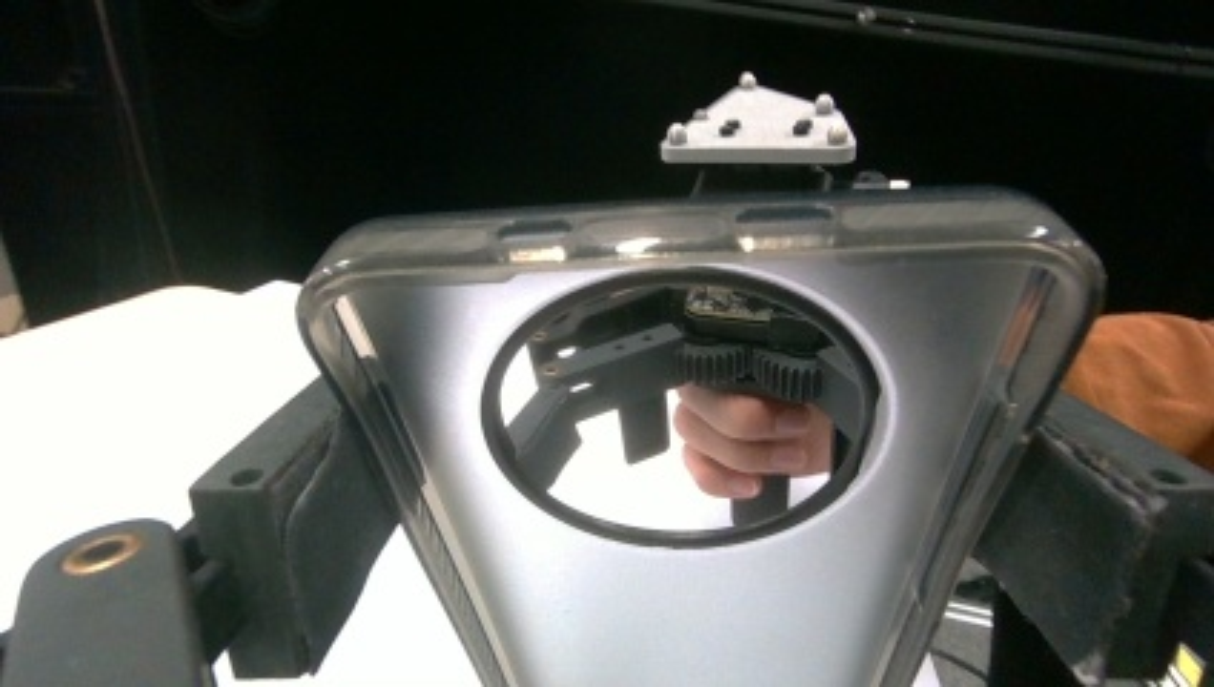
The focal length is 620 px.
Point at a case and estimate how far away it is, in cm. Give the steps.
Pixel: (508, 324)
Edge pixels: (376, 458), (1028, 431)
Apparent span = sqrt((1028 - 376)**2 + (458 - 431)**2) = 653 px
Physical span ~ 7.6 cm
Depth = focal length * physical span / apparent span = 620 * 7.6 / 653 = 7.2 cm
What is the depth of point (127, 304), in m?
0.516
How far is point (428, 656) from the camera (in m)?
0.228
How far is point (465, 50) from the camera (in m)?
1.174
